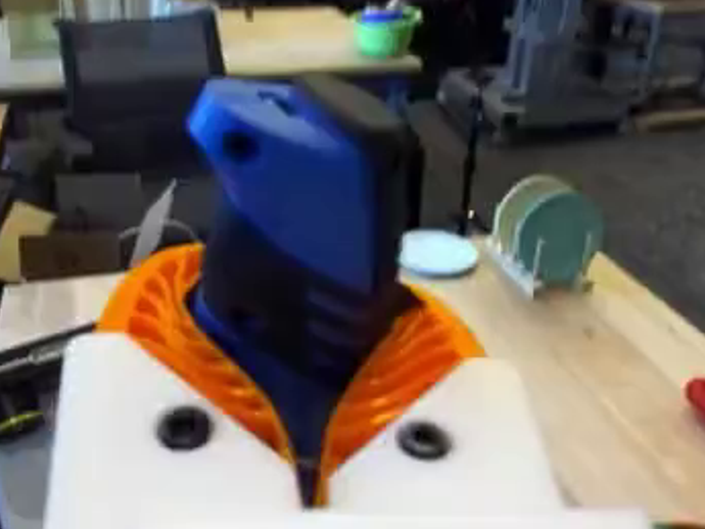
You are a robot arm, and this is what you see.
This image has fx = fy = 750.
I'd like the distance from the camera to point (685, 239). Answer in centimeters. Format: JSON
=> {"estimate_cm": 314}
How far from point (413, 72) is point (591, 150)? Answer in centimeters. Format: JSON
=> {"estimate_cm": 194}
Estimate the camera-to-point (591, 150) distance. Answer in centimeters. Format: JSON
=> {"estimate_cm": 405}
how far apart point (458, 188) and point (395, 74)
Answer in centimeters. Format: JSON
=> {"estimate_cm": 110}
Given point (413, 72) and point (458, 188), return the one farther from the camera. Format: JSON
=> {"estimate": "point (458, 188)"}
